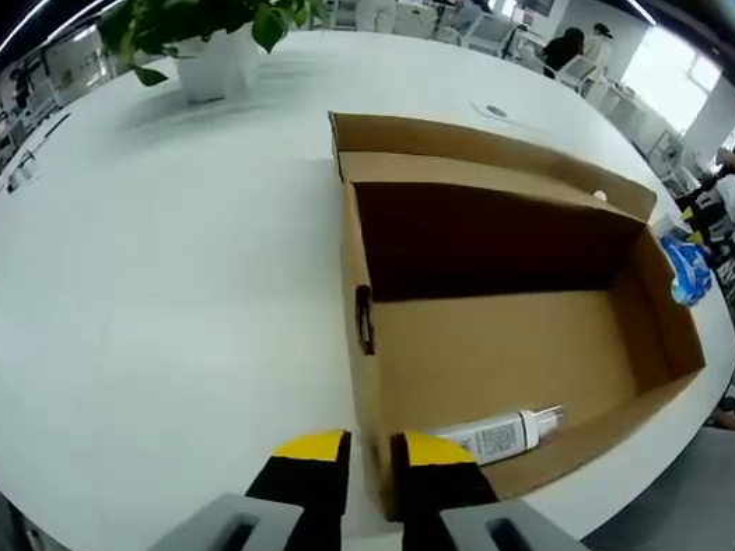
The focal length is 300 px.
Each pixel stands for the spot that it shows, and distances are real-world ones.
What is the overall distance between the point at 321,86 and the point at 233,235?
330 mm

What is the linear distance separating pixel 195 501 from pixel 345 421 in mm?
120

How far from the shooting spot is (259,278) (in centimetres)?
21.4

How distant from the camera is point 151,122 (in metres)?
0.343

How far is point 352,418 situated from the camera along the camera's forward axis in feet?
0.553

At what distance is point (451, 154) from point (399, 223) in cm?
17.2

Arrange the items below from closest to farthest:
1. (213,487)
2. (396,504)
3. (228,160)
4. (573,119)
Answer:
1. (396,504)
2. (213,487)
3. (228,160)
4. (573,119)

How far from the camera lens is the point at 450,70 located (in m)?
0.541

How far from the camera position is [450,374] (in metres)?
0.186

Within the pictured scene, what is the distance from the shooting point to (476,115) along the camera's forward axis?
0.412 metres

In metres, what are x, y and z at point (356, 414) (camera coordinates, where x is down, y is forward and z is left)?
(0.087, 0.170, 0.007)

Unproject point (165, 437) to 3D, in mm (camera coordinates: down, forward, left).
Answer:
(106, 143, 139)

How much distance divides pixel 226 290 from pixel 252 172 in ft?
0.452

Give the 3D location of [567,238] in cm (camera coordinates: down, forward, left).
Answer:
(-3.3, 19.9, -16.2)

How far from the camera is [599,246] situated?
20.9cm

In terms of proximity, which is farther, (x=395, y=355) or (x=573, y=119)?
(x=573, y=119)

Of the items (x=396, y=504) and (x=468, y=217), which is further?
(x=468, y=217)

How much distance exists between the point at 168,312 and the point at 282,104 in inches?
12.93

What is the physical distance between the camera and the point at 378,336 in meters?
0.195

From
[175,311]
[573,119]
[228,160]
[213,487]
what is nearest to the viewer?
[213,487]

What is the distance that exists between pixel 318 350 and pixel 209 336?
0.081 m

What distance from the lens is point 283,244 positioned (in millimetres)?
233

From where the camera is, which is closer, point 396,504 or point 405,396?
point 396,504
